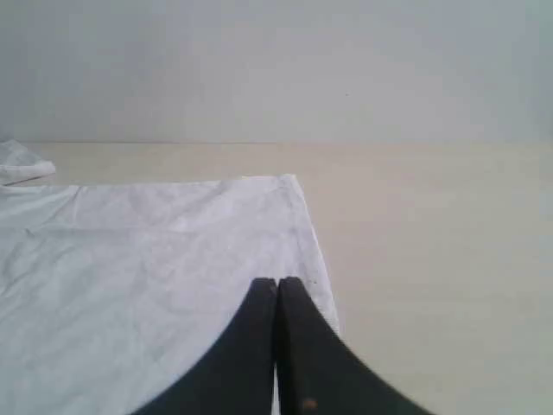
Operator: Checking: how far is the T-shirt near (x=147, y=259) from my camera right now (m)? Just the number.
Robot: 0.425
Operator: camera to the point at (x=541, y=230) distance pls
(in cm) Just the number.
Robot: 45.9
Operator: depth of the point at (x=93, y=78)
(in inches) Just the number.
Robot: 24.1
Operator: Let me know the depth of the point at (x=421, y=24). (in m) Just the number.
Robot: 0.555
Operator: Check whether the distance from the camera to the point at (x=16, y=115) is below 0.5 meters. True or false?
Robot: false
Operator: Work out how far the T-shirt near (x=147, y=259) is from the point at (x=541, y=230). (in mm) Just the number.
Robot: 414
